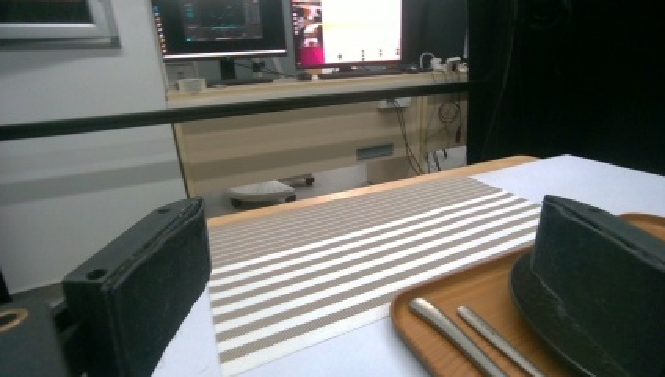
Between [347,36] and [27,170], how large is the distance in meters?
1.497

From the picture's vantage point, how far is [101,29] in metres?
1.109

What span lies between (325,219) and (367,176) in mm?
1992

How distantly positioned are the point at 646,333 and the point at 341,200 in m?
0.476

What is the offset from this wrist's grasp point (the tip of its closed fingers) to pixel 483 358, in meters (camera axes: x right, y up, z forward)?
(0.094, -0.110, 0.119)

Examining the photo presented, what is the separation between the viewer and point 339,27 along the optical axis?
1.782m

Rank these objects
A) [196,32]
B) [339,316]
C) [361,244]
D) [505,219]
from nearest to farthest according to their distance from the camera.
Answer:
1. [339,316]
2. [361,244]
3. [505,219]
4. [196,32]

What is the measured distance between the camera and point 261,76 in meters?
1.984

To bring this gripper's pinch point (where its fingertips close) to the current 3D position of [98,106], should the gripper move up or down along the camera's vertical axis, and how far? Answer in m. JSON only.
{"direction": "up", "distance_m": 0.293}

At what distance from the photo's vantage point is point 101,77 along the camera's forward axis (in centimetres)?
115.8

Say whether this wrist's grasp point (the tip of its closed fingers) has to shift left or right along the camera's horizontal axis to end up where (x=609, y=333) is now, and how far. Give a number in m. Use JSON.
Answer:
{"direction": "right", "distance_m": 0.047}

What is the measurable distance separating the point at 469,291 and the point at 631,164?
1303 millimetres

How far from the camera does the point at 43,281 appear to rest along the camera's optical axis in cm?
128.1

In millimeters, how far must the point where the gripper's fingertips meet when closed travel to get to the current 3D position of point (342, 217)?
366

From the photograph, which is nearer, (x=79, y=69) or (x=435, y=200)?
(x=435, y=200)

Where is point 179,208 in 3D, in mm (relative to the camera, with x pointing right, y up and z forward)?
(-39, -5, 86)

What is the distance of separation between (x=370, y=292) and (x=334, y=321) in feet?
0.161

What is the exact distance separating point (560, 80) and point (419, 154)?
0.703m

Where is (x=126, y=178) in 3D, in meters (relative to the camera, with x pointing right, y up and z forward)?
(-0.786, 0.036, 1.282)

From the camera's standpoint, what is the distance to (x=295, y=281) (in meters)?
0.341

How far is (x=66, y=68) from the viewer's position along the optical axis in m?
1.114

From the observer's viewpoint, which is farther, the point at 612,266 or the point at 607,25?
the point at 607,25

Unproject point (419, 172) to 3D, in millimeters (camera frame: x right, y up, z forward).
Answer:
(475, 88, 1883)

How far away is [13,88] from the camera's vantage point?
42.41 inches

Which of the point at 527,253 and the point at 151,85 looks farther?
the point at 151,85

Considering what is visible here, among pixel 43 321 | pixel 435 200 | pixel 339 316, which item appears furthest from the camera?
pixel 435 200

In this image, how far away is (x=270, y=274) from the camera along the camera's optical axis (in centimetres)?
35.5
